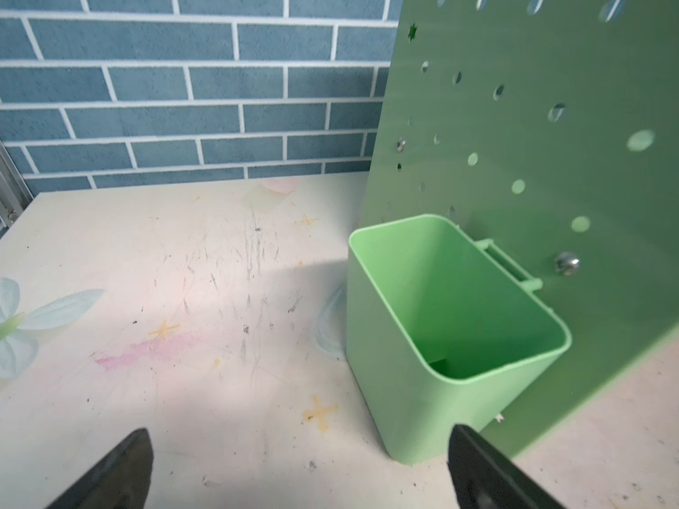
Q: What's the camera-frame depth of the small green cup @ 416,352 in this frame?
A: 11.3 cm.
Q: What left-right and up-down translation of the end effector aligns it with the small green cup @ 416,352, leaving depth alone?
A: 4.5 cm to the right; 1.0 cm up.
